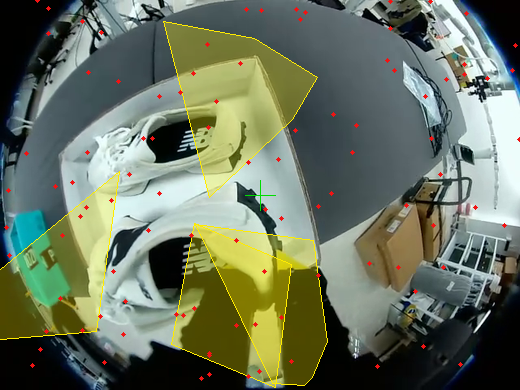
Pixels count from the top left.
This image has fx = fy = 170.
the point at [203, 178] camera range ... 27.0 centimetres
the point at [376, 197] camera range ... 34.9 centimetres
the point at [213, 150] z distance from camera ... 18.4 centimetres
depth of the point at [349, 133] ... 32.3 centimetres
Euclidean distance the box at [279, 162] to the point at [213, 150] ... 9.6 centimetres
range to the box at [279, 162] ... 23.8 centimetres
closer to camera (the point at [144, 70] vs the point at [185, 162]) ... the point at [185, 162]
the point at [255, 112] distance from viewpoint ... 26.8 centimetres
